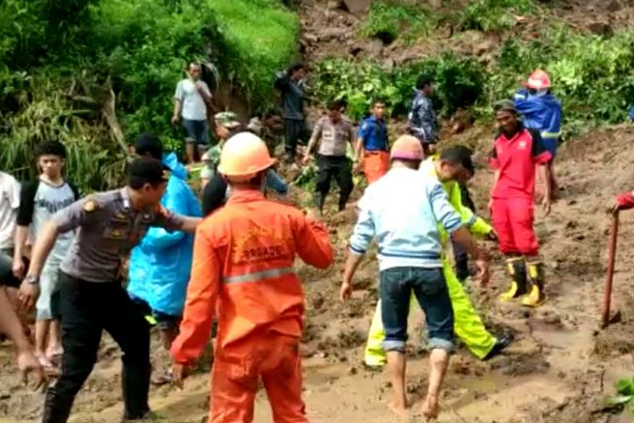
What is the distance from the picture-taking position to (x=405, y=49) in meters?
19.5

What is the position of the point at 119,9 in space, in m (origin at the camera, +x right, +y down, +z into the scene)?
(-3.23, -3.31, 16.13)

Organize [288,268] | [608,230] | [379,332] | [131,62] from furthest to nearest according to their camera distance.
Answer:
[131,62], [608,230], [379,332], [288,268]

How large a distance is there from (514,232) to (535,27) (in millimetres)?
12850

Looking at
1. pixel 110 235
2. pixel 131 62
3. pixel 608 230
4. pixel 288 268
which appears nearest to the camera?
pixel 288 268

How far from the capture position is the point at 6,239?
7735 millimetres

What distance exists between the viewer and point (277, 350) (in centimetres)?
464

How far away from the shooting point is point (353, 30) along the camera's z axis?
20302mm

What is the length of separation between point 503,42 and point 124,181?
9445 mm

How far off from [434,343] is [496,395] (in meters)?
0.79

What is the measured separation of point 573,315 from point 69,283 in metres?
4.11

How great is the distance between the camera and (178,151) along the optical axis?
574 inches

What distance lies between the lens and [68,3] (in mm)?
14025

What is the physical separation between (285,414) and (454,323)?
84.4 inches

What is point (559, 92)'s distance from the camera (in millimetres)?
16360

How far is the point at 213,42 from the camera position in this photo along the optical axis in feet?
52.6

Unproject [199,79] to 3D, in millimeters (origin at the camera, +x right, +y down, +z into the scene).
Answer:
(-1734, -1948, 14576)

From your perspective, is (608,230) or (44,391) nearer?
(44,391)

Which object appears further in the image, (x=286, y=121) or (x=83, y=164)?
(x=286, y=121)

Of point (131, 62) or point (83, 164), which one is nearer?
point (83, 164)

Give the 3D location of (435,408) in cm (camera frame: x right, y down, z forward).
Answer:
(70, 117, 580)

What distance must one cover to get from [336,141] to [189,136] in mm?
3202

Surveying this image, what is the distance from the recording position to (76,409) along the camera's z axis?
22.4 feet
